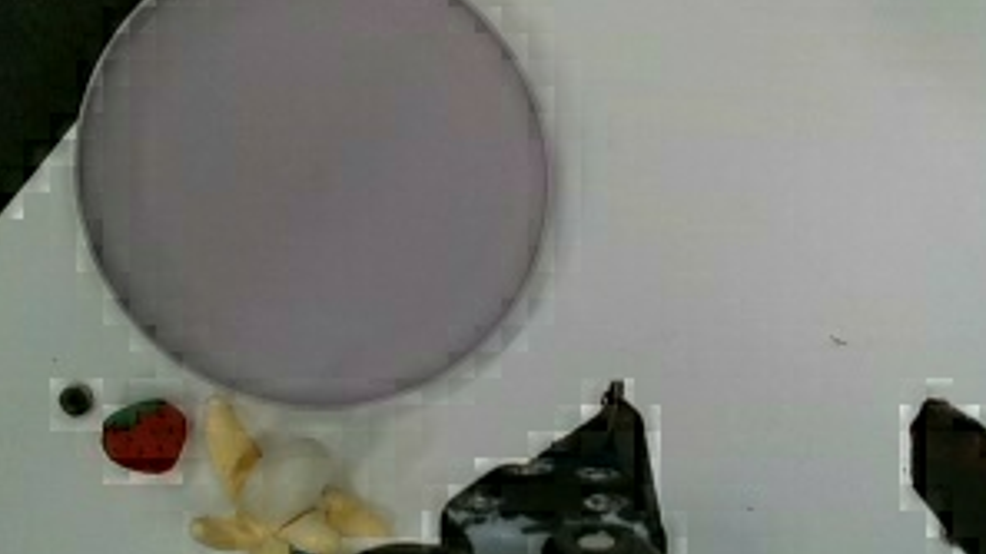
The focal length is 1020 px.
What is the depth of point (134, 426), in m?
0.484
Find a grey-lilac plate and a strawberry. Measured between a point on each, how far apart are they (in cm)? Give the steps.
Grey-lilac plate: at (313, 174), depth ≈ 48.1 cm
Strawberry: at (141, 432), depth ≈ 48.4 cm
Gap in the image plane ≈ 14.7 cm
Depth gap = 48.4 - 48.1 = 0.3 cm
Straight-line distance = sqrt(gap in the image plane^2 + depth gap^2) = sqrt(14.7^2 + 0.3^2) = 14.7 cm
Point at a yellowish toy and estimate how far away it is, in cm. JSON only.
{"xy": [280, 512], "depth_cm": 48.1}
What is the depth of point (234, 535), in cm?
49.0
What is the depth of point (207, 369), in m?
0.476
